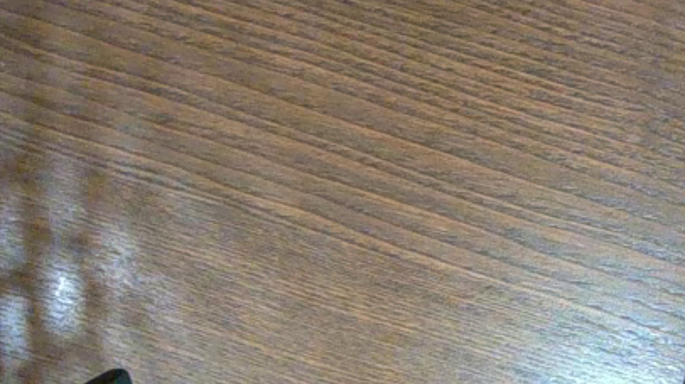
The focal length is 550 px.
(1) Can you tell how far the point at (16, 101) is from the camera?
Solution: Approximately 17.5 cm.
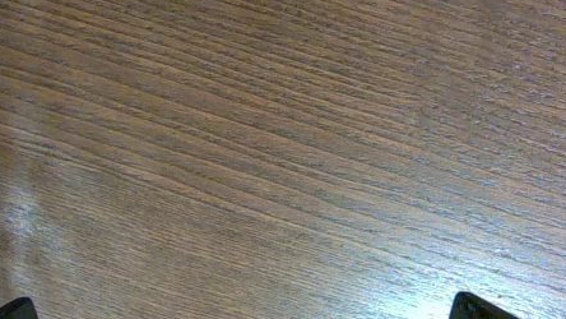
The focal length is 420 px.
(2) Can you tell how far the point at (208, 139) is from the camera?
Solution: Approximately 15.6 cm.
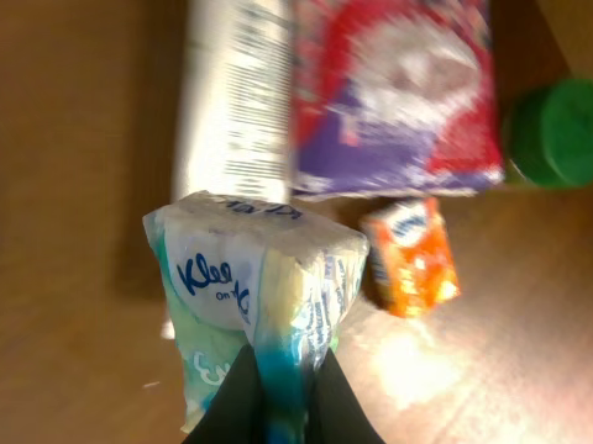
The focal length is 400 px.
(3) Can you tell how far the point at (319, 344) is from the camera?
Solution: Approximately 8.4 cm.
